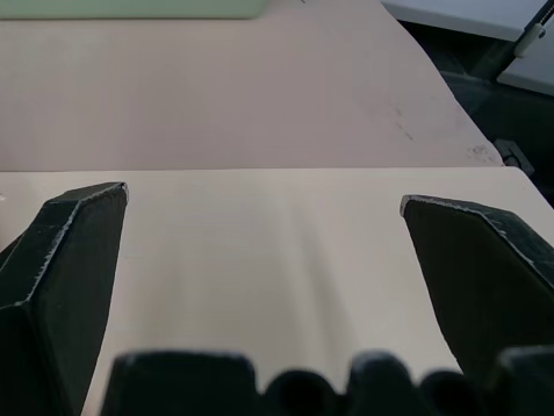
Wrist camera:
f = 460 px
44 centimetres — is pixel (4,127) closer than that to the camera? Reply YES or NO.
YES
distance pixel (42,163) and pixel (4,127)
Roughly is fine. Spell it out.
three centimetres
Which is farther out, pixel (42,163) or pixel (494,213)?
pixel (42,163)
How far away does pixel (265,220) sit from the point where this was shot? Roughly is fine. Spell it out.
twenty-three centimetres
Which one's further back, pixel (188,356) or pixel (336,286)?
pixel (336,286)
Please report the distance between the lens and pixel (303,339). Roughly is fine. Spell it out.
twenty centimetres
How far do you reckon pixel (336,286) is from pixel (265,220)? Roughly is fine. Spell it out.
five centimetres
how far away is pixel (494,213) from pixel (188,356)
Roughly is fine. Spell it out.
five centimetres
